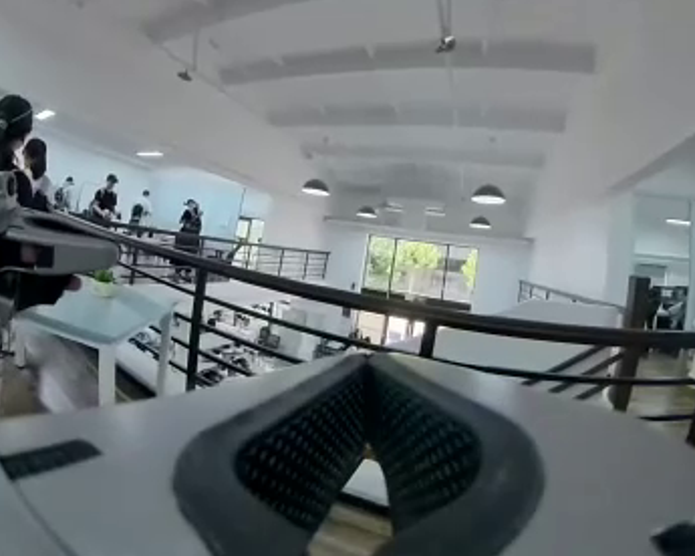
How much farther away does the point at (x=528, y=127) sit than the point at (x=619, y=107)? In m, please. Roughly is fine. 1.9 m
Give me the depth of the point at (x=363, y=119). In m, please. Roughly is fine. 4.8 m
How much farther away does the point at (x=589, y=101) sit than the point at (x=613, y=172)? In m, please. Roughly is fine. 0.3 m
